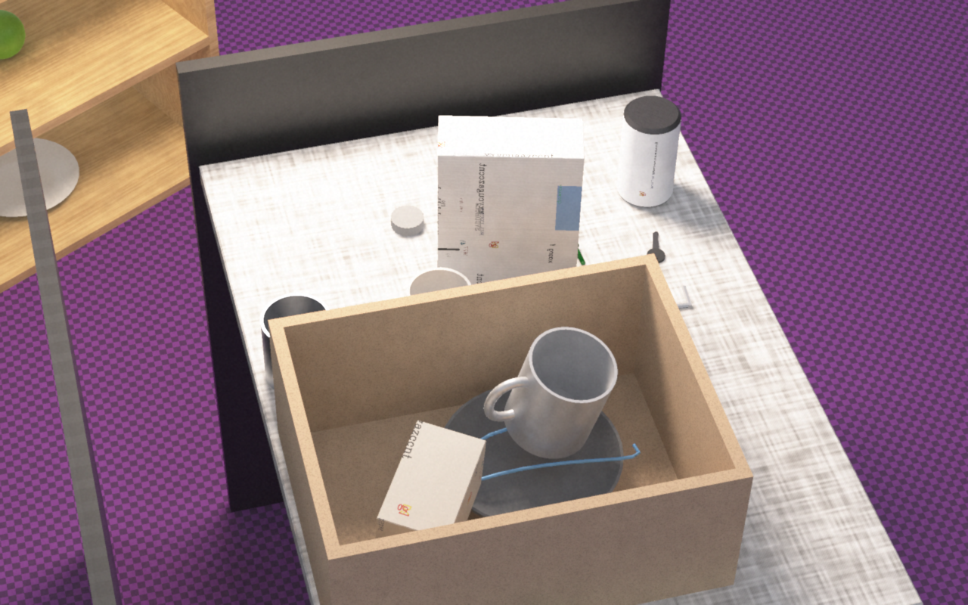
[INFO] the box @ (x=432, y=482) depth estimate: 1.89 m
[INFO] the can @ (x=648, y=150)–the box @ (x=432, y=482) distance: 0.56 m
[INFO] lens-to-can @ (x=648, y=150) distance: 2.27 m
